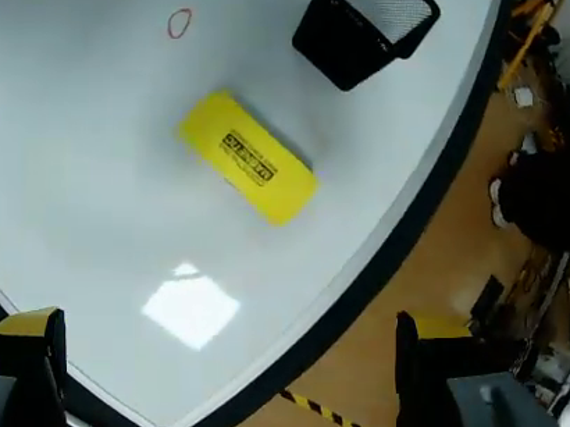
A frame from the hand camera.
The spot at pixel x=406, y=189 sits 27.1 centimeters from the camera.
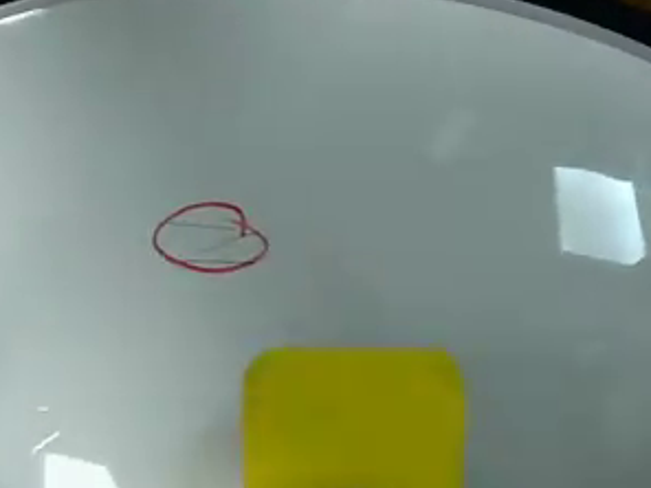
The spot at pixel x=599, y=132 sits 17.4 centimeters from the camera.
